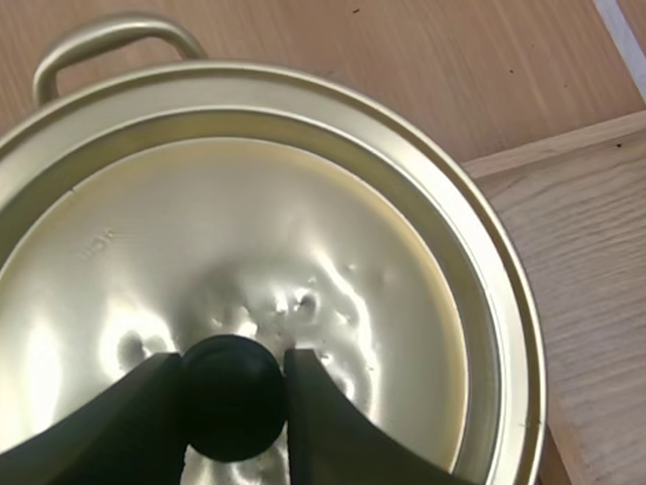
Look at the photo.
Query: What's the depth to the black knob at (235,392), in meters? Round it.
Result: 0.12 meters.
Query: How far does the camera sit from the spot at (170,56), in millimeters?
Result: 247 millimeters.
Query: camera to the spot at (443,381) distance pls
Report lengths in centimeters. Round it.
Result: 15 centimeters.
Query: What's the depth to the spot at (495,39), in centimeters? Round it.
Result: 27 centimeters.
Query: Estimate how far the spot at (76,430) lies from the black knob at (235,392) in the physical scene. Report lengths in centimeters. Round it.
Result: 4 centimeters.
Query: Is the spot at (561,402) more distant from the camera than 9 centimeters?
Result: Yes.
